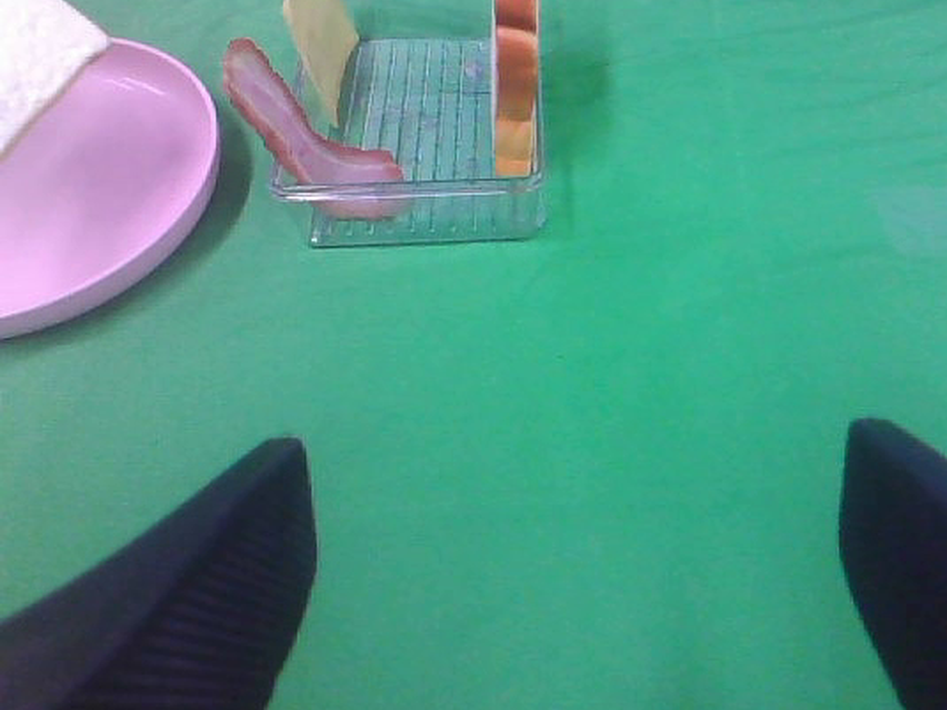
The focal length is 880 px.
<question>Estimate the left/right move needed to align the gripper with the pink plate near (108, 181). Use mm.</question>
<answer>My estimate is 238 millimeters to the left.</answer>
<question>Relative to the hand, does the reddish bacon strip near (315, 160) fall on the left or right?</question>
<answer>Left, no doubt.</answer>
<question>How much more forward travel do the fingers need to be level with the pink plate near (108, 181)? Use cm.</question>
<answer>I'd say 36.6 centimeters.</answer>
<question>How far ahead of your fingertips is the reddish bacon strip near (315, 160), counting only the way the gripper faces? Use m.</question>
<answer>0.335 meters ahead.</answer>
